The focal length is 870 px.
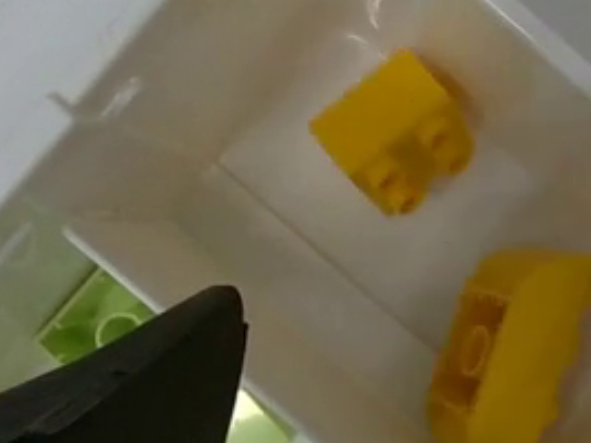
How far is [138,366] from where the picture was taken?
0.368ft

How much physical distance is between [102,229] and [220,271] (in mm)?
46

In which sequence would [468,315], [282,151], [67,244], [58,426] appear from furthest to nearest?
[282,151] > [468,315] > [67,244] > [58,426]

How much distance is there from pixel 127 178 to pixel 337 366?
76 millimetres

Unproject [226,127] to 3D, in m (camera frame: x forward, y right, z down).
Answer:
(0.233, -0.017, -0.025)

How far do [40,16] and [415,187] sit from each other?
0.118 m

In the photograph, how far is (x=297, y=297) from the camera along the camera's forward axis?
0.241 m

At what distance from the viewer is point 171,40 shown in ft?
0.565

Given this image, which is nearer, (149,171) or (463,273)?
(149,171)

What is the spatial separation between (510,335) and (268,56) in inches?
3.59

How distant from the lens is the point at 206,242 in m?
0.244

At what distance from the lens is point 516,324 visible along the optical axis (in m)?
0.206

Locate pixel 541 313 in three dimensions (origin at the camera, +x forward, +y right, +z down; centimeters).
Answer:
(20.5, 5.9, 2.2)

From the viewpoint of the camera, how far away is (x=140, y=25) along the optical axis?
0.528 feet

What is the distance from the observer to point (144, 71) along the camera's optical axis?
173mm

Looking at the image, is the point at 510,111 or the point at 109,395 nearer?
the point at 109,395

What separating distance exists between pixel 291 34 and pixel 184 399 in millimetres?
122

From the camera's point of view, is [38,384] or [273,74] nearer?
[38,384]

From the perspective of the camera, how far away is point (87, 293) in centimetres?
23.0

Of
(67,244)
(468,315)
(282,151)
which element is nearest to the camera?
(67,244)

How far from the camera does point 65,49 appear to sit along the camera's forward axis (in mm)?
258

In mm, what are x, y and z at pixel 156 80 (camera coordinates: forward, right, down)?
(178, -27, -28)

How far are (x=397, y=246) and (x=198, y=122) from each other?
0.215ft
